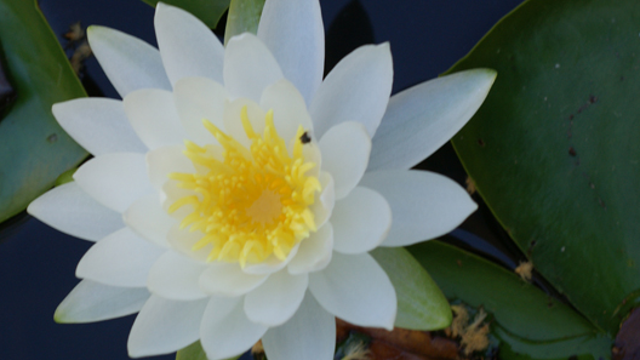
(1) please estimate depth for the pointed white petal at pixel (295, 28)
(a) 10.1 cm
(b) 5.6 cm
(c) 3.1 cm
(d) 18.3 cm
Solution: (d)
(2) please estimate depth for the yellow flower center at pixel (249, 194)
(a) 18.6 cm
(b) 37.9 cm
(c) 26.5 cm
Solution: (a)
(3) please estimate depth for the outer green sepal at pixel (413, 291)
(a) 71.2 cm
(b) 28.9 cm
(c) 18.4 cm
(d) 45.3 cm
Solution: (c)
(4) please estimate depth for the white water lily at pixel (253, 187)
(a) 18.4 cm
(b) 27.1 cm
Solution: (a)
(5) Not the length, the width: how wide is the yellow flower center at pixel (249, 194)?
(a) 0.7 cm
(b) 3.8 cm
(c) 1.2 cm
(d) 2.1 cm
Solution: (b)
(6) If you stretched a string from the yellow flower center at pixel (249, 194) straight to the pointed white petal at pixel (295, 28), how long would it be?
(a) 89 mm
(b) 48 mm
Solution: (b)
